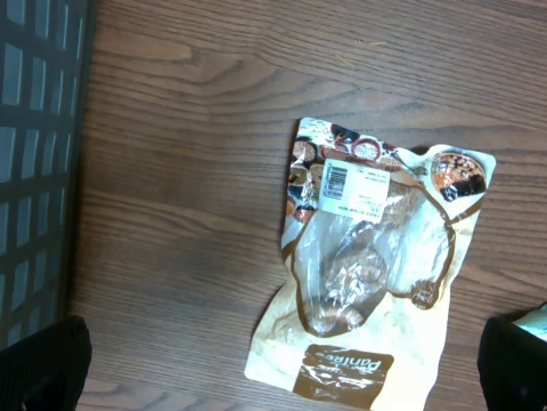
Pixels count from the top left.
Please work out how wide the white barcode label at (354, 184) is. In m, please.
approximately 0.048 metres

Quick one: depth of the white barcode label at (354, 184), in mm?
approximately 274 millimetres

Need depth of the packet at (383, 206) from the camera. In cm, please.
approximately 27.7 centimetres

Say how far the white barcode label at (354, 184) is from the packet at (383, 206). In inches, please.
approximately 1.1 inches

